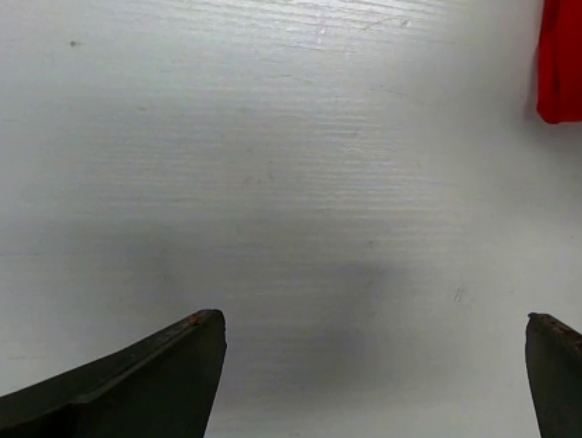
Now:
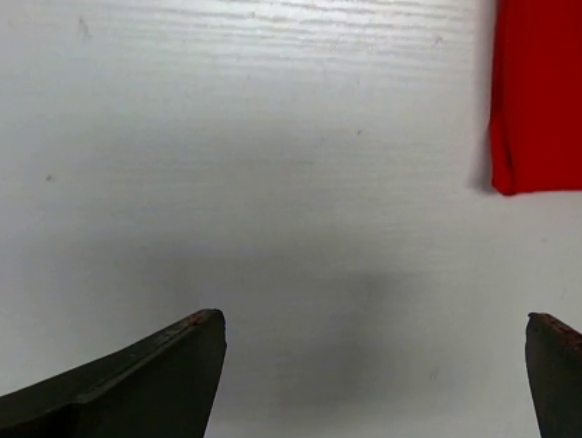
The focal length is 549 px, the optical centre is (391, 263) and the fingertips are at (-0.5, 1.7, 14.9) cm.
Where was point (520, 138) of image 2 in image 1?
[570, 61]
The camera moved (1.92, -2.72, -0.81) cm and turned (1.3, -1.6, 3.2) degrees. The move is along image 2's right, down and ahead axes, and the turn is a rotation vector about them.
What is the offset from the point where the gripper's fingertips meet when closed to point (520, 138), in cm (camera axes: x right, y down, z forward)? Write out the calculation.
In image 1: (570, 61)
Lens distortion: small
Corrected for the turn = (570, 61) rotated by (-1.3, 1.6, -3.2) degrees = (574, 63)
Parallax in y = 63 − 138 = -75 px
Pixels from centre = 63 − 263 = -200 px
Depth = (focal length × move down − pixels from centre × move ahead) / parallax = (549 × (-2.72) − (-200) × (-0.81)) / (-75) = (-1493.28 − 162) / (-75) = -1655.28 / (-75) = 22.1 cm
Right of the camera = (x − centre x) × depth / focal length = (520 − 391) × 22.1 / 549 = 5.2 cm
Down from the camera = (y − centre y) × depth / focal length = (138 − 263) × 22.1 / 549 = -5.0 cm
From the fingertips = (right, down, depth) − fingertips = (5.2, -5.0, 22.1) − (-0.5, 1.7, 14.9) = (5.7, -6.7, 7.2) cm
Between the fingers? no
